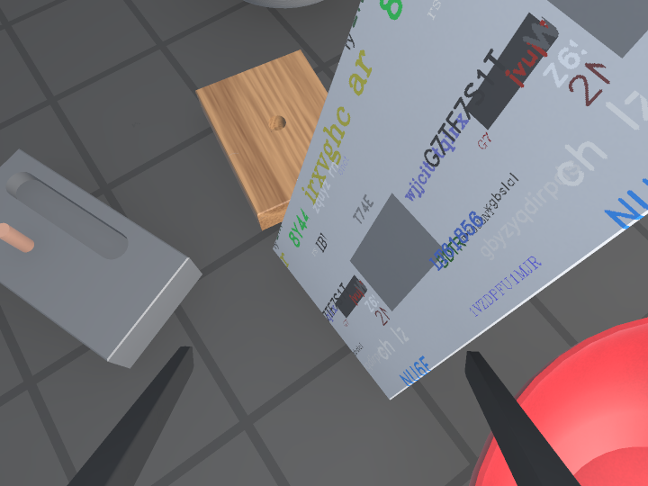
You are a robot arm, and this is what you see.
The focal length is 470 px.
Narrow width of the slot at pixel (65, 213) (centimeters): 1
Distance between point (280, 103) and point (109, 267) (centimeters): 10
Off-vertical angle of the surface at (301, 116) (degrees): 90
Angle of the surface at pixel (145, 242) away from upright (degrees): 90
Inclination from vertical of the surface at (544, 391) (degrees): 38
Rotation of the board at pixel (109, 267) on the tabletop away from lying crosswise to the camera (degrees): 32
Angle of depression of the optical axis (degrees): 68
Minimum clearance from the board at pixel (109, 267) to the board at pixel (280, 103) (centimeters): 3
